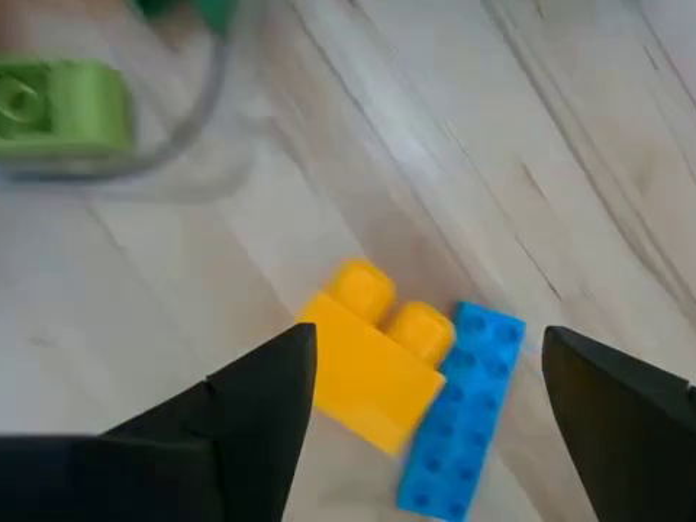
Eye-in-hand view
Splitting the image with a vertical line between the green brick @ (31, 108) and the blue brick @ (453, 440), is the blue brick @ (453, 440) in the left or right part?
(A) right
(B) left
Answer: A
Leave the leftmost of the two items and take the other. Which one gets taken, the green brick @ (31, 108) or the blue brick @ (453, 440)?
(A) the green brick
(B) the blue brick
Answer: B
